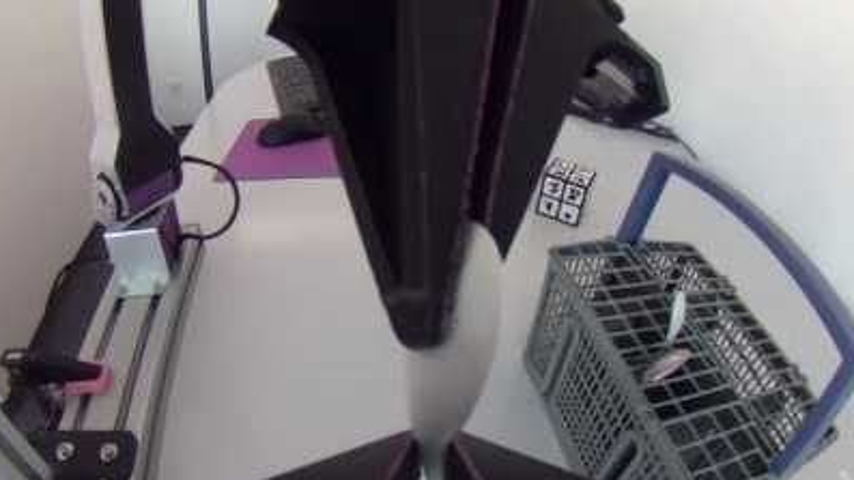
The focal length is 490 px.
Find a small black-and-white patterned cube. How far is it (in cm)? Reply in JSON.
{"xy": [564, 190], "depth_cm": 59.3}
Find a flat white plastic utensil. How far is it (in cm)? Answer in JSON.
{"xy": [448, 369], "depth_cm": 8.6}
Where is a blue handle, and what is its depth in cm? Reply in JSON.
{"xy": [762, 224], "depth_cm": 22.7}
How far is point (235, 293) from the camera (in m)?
0.469
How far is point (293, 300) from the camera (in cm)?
47.0
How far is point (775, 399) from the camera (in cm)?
26.3
